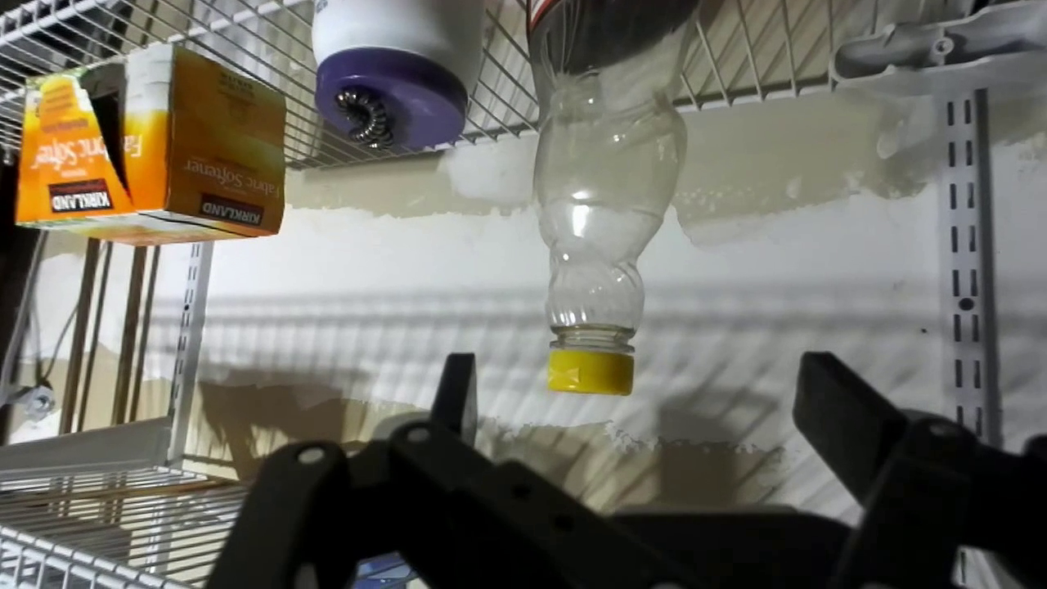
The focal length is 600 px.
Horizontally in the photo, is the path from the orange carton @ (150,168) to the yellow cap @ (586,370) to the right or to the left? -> right
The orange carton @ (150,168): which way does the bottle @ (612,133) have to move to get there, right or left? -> left
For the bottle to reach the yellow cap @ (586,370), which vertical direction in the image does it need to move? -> down
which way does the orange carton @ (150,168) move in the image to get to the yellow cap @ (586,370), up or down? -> down
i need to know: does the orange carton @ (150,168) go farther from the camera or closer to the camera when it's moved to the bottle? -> closer
